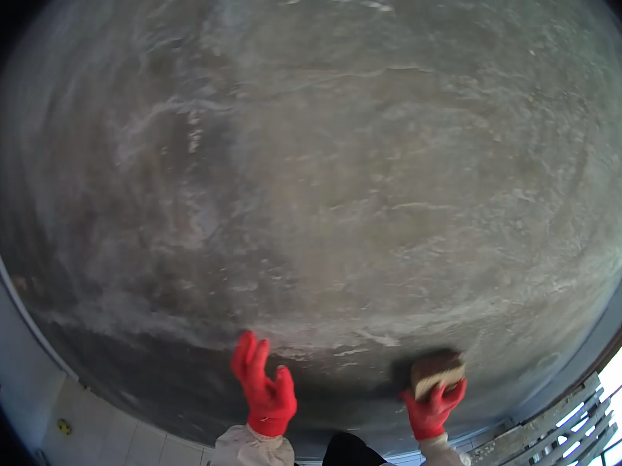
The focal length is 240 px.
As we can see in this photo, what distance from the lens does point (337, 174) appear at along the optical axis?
0.694ft

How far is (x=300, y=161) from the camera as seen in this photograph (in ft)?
0.682

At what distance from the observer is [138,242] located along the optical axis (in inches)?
10.14

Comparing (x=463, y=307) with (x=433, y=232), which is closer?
(x=433, y=232)

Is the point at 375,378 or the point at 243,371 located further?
the point at 375,378

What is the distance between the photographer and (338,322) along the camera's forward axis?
0.995 feet

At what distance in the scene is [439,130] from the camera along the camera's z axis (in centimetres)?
18.4

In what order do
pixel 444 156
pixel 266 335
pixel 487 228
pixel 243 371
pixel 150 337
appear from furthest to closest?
pixel 150 337, pixel 266 335, pixel 243 371, pixel 487 228, pixel 444 156

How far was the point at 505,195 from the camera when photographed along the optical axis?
0.205 meters

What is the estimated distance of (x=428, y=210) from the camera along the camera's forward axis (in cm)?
22.4

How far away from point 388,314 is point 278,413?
0.698ft

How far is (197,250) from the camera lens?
0.258m

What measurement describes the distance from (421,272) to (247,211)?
209 mm

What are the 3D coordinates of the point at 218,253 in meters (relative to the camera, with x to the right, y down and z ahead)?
(-0.107, 0.023, 0.260)

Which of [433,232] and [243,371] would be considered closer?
[433,232]

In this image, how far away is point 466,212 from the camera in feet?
0.725

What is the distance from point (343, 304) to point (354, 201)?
13.7cm

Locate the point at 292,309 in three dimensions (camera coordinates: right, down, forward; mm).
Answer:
(-24, 98, 297)

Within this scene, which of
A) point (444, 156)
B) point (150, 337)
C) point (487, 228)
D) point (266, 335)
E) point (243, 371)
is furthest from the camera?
point (150, 337)

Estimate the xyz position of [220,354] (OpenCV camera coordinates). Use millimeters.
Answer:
(-164, 213, 362)

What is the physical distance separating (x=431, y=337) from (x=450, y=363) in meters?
0.065

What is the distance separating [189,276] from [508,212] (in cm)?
40.9

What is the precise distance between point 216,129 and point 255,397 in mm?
325
